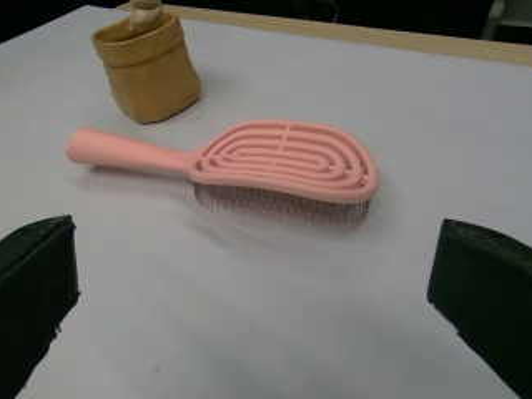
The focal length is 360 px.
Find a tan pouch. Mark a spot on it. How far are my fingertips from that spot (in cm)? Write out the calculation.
Where the fingertips would meet: at (244, 220), depth ≈ 11.2 cm
Tan pouch: at (147, 70), depth ≈ 30.3 cm
Forward = object depth - fingertip depth = 30.3 - 11.2 = 19.1 cm
Right of the fingertips ≈ -6.6 cm
Down from the fingertips ≈ -11.5 cm
Straight-line distance = √(forward² + right² + down²) = √(19.1² + (-6.6)² + (-11.5)²) = 23.3 cm
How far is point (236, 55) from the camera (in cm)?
40.6
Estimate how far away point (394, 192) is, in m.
0.228
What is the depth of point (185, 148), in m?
0.300
